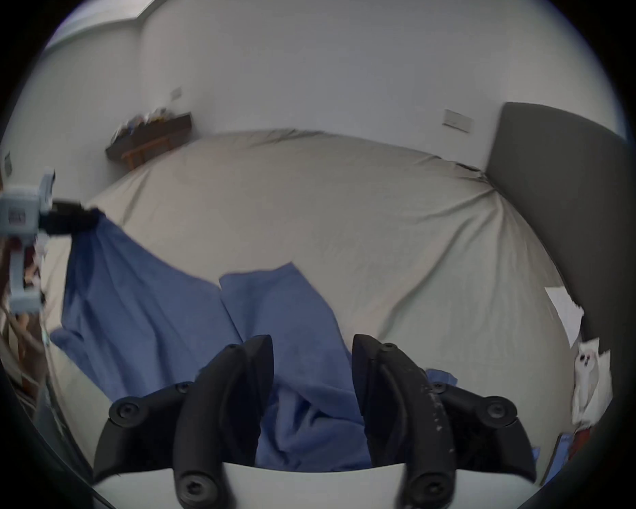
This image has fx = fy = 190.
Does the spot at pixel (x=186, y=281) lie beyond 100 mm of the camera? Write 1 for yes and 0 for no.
1
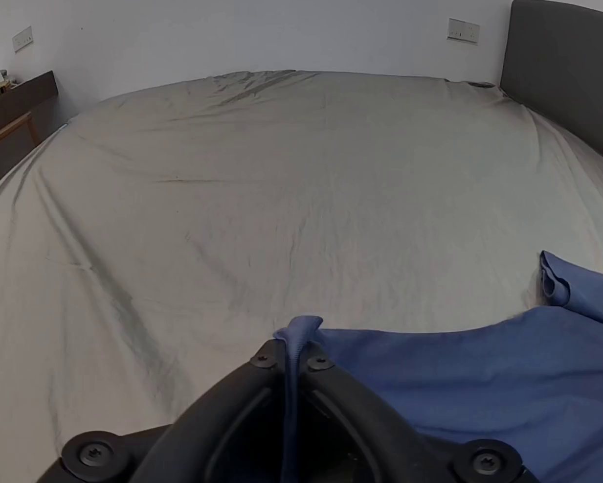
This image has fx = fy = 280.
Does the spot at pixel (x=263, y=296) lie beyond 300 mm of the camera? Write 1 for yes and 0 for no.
0
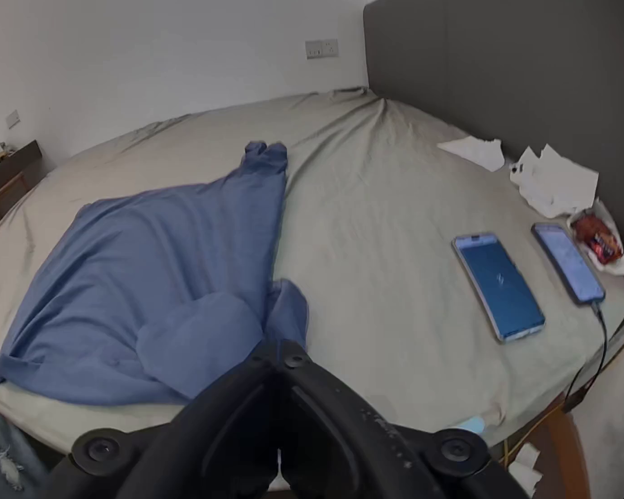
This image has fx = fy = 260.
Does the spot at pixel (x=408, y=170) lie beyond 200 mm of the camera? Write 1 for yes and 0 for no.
1
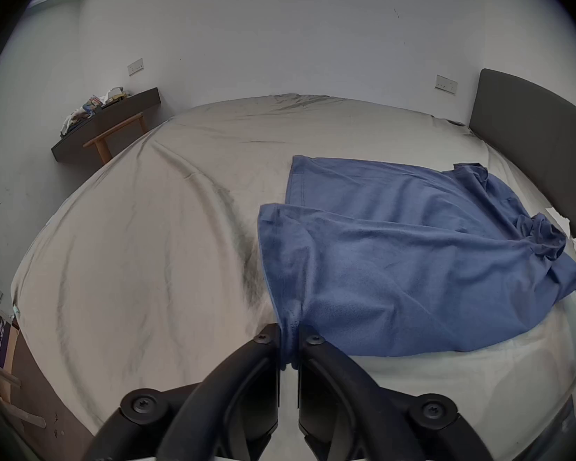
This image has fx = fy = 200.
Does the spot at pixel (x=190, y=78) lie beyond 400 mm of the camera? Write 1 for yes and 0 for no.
1
